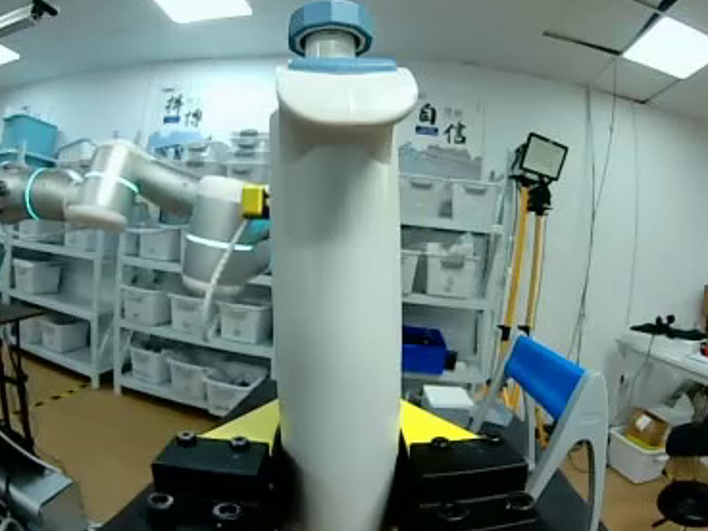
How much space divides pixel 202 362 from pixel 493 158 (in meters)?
2.408

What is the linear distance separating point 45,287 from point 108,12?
2.208 metres

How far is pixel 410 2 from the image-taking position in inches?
79.20

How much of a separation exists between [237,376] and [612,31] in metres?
3.188

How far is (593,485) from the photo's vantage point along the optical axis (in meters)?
0.380

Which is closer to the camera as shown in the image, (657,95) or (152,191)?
(152,191)

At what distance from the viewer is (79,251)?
2.353 metres

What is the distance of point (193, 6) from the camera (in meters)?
2.070

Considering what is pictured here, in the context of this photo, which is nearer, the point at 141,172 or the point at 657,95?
the point at 141,172

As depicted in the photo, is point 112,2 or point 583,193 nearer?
point 112,2

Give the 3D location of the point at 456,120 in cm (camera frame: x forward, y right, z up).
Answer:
(268.7, 73.4, 102.4)

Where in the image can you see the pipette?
(337, 345)

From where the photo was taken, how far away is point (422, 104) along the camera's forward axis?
2.709 meters

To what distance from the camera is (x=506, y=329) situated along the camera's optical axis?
78.56 inches

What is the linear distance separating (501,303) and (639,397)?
1.728 meters

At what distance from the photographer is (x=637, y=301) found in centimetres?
258.0

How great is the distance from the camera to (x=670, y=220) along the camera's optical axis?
8.354ft

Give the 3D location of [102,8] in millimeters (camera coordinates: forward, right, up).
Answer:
(1976, -1719, 1761)
